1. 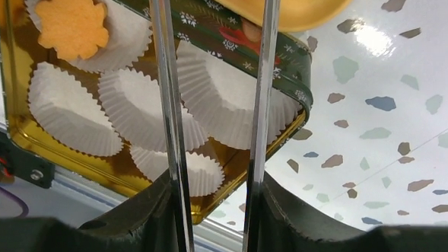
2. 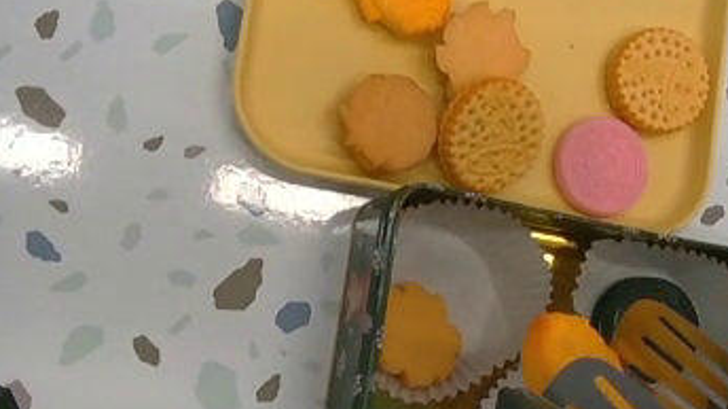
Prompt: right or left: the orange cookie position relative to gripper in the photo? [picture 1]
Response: Left

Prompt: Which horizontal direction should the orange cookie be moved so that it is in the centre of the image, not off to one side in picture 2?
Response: Left

